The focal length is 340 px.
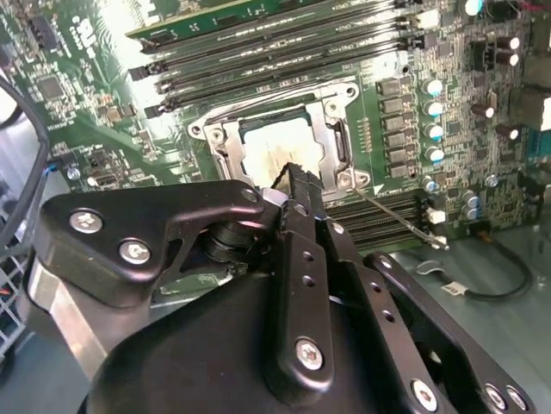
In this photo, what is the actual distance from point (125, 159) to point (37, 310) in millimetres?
159

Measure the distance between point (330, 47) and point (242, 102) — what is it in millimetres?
57

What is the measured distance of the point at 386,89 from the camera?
0.623 ft

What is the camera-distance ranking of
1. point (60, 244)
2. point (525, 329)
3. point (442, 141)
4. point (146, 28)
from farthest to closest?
point (442, 141) → point (525, 329) → point (146, 28) → point (60, 244)

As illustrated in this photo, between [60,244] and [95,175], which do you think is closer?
[60,244]

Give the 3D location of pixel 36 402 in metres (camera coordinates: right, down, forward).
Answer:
(-0.149, 0.123, 0.212)

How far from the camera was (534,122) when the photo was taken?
18.1 cm

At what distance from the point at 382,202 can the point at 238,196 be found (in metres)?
0.14

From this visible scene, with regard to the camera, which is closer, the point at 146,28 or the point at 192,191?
the point at 192,191

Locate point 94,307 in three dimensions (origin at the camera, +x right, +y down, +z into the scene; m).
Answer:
(-0.035, 0.020, 0.066)

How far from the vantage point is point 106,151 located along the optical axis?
214mm

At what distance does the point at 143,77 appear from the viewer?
18.9 cm

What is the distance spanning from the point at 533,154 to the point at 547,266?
0.226 ft

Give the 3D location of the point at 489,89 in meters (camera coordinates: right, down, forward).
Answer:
(0.125, -0.067, 0.195)

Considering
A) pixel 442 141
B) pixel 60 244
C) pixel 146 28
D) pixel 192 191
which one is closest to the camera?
pixel 60 244

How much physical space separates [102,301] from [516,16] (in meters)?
0.21

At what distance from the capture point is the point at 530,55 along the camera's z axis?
183 mm

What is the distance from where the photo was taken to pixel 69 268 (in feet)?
0.21

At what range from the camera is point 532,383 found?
152 mm

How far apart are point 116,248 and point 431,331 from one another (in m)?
0.09

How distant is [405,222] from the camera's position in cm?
23.4

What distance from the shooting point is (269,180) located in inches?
8.43
